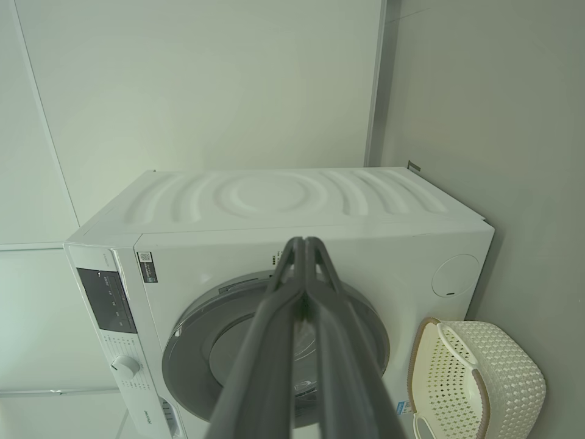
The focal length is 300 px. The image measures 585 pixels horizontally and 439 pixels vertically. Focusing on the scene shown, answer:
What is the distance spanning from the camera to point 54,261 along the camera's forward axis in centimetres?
117.7

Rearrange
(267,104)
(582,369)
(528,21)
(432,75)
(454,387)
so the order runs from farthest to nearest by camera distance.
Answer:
1. (267,104)
2. (432,75)
3. (454,387)
4. (528,21)
5. (582,369)

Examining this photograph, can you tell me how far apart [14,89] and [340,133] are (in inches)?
43.36

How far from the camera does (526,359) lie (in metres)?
0.500

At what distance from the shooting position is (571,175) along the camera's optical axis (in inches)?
17.74

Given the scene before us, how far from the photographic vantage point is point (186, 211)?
64.7cm

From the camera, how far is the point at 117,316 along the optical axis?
0.557 m

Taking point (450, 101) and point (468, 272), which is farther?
point (450, 101)

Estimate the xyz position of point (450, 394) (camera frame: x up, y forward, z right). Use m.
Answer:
(-0.425, 0.681, 0.385)

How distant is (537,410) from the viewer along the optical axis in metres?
0.473

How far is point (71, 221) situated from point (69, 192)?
117 millimetres

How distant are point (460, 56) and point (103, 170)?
114.9cm

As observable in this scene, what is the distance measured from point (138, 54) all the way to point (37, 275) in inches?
38.05

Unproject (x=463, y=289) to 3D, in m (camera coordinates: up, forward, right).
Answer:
(-0.151, 0.628, 0.370)

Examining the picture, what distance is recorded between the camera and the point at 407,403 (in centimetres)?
71.9

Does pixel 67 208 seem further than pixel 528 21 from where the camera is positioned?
Yes

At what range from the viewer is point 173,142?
1.073 m

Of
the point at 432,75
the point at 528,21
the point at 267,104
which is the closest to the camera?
the point at 528,21

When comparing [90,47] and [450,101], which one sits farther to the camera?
[90,47]

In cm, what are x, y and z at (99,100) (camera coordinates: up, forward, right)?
(39.3, 100.3, -63.8)

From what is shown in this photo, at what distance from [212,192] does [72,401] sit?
1.426 meters

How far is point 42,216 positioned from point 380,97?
4.476ft

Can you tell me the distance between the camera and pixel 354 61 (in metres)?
1.049
